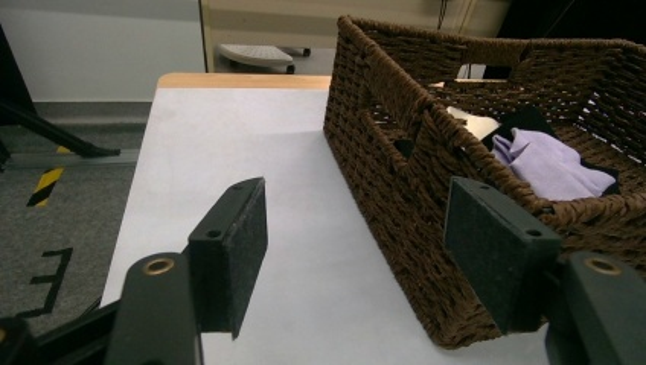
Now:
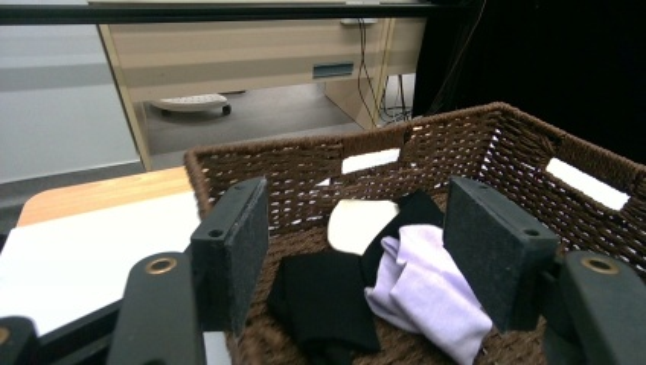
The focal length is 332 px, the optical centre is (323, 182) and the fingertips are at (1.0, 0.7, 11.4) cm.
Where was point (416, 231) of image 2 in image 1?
[529, 134]
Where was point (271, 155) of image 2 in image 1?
[404, 42]
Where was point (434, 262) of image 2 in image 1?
[555, 148]
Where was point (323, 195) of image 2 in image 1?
[435, 97]
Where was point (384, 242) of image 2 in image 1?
[496, 138]
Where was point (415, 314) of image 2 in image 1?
[532, 184]
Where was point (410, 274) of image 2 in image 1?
[532, 151]
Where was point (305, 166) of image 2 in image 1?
[428, 62]
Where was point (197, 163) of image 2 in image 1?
[357, 27]
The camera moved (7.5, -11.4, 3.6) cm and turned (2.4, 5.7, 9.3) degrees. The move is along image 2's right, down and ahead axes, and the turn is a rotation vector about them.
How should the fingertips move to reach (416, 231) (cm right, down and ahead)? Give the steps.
Same point in image 1: (529, 134)
Lens distortion: small
Corrected for the turn = (529, 134) rotated by (-2.4, -5.7, -9.3) degrees = (476, 122)
Parallax in y = 122 - 231 = -109 px
Pixels from centre = 122 - 182 = -60 px
Depth = (focal length × move down - pixels from centre × move ahead) / parallax = (332 × (-11.4) - (-60) × 3.6) / (-109) = (-3784.8 - (-216)) / (-109) = -3568.8 / (-109) = 32.7 cm
Right of the camera = (x - centre x) × depth / focal length = (416 - 323) × 32.7 / 332 = 9.2 cm
Down from the camera = (y - centre y) × depth / focal length = (231 - 182) × 32.7 / 332 = 4.8 cm
From the fingertips = (right, down, depth) - fingertips = (9.2, 4.8, 32.7) - (1.0, 0.7, 11.4) = (8.2, 4.1, 21.3) cm
Between the fingers? no
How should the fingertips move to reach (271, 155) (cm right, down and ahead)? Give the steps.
Same point in image 1: (404, 42)
Lens distortion: small
Corrected for the turn = (404, 42) rotated by (-2.4, -5.7, -9.3) degrees = (347, 52)
Parallax in y = 52 - 155 = -103 px
Pixels from centre = 52 - 182 = -130 px
Depth = (focal length × move down - pixels from centre × move ahead) / parallax = (332 × (-11.4) - (-130) × 3.6) / (-103) = (-3784.8 - (-468)) / (-103) = -3316.8 / (-103) = 32.2 cm
Right of the camera = (x - centre x) × depth / focal length = (271 - 323) × 32.2 / 332 = -5.0 cm
Down from the camera = (y - centre y) × depth / focal length = (155 - 182) × 32.2 / 332 = -2.6 cm
From the fingertips = (right, down, depth) - fingertips = (-5.0, -2.6, 32.2) - (1.0, 0.7, 11.4) = (-6.0, -3.3, 20.8) cm
Between the fingers? no
